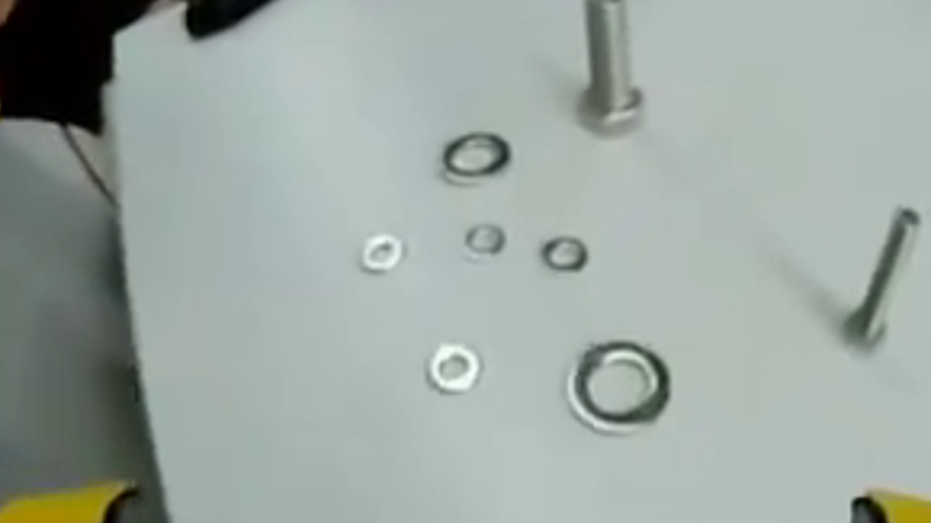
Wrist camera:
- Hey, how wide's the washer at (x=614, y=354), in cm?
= 3.3
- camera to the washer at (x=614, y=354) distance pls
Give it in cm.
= 22.5
